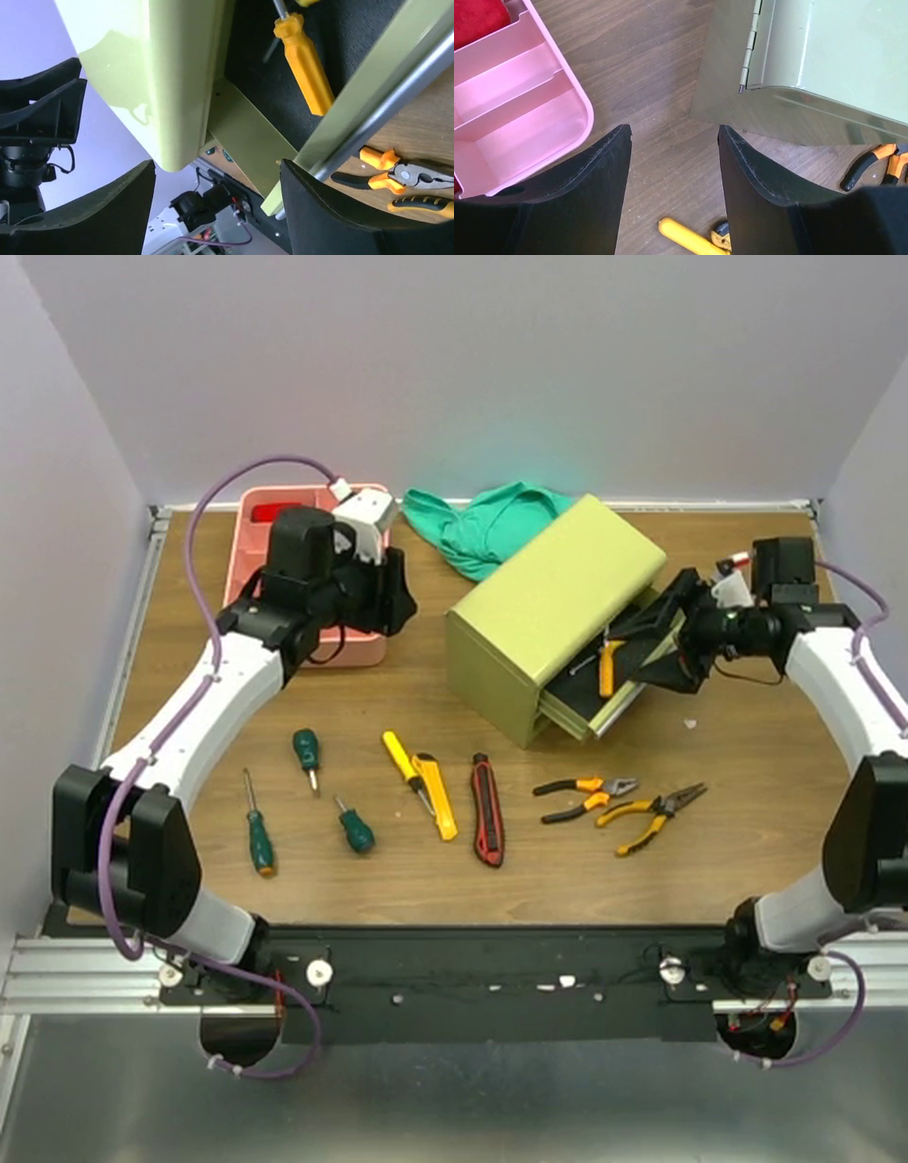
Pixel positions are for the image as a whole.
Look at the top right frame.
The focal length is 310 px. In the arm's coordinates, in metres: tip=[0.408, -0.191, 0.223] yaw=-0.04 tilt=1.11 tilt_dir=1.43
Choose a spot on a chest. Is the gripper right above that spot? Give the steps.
Chest: pixel (843, 9)
Spot straight below the gripper: (646, 150)
Error right in the picture ≈ 0.101 m
Error up in the picture ≈ 0.073 m
Picture right, in the arm's axes = (cos(yaw), sin(yaw)) = (cos(-0.04), sin(-0.04)) = (0.999, -0.040)
Picture up, in the arm's axes = (-sin(yaw), cos(yaw)) = (0.040, 0.999)
Move = error right · picture right + error up · picture up = 0.101 · (0.999, -0.040) + 0.073 · (0.040, 0.999) = (0.104, 0.069) m
New position = tip + move = (0.408, -0.191) + (0.104, 0.069) = (0.512, -0.122) m
Distance to move = √(0.104² + 0.069²) = 0.125 m
Lined up (within 0.02 m)? 0.125 ≥ 0.02, so no
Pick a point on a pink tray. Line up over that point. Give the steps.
Pink tray: pixel (509, 129)
Spot straight below the gripper: (646, 150)
Error right in the picture ≈ -0.139 m
Error up in the picture ≈ 0.020 m
Picture right, in the arm's axes = (cos(yaw), sin(yaw)) = (cos(-0.04), sin(-0.04)) = (0.999, -0.040)
Picture up, in the arm's axes = (-sin(yaw), cos(yaw)) = (0.040, 0.999)
Move = error right · picture right + error up · picture up = -0.139 · (0.999, -0.040) + 0.020 · (0.040, 0.999) = (-0.138, 0.026) m
New position = tip + move = (0.408, -0.191) + (-0.138, 0.026) = (0.270, -0.165) m
Distance to move = √((-0.138)² + 0.026²) = 0.140 m
Lined up before moving (within 0.02 m)? 0.140 ≥ 0.02, so no
